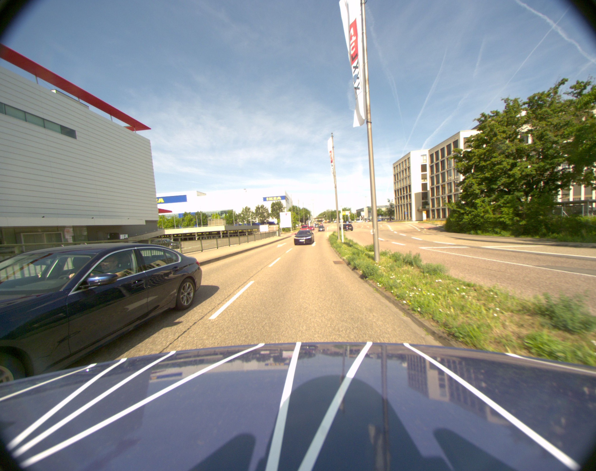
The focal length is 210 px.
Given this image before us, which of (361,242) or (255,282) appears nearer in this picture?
(255,282)

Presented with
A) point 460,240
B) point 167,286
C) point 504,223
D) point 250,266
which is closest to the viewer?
point 167,286

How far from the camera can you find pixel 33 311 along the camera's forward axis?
215 centimetres

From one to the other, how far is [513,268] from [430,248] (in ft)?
24.0

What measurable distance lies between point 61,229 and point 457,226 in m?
61.1

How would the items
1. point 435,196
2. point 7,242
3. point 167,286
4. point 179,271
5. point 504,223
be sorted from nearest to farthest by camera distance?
point 167,286 → point 179,271 → point 504,223 → point 7,242 → point 435,196

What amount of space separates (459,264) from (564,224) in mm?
17241

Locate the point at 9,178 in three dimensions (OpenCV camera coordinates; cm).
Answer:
(-4060, -830, 2929)

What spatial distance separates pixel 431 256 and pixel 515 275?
4385mm

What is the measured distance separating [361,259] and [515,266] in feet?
17.4

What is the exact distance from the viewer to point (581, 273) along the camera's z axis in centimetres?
616

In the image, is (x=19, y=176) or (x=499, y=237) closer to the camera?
(x=499, y=237)

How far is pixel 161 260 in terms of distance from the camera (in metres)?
4.14

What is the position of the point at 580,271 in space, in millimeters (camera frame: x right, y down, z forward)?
(8607, 1016, 6398)

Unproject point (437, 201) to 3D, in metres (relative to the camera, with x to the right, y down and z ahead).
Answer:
(43.59, -11.47, 65.78)

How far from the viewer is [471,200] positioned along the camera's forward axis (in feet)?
80.7

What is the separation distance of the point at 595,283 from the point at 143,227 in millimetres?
66145

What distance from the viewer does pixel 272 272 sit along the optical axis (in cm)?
906

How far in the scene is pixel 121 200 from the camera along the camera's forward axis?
46.1 m

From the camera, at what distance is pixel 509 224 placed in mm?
20110

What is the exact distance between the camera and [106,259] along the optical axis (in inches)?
121

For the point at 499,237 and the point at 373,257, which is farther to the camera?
the point at 499,237

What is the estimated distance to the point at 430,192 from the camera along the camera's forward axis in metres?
79.4
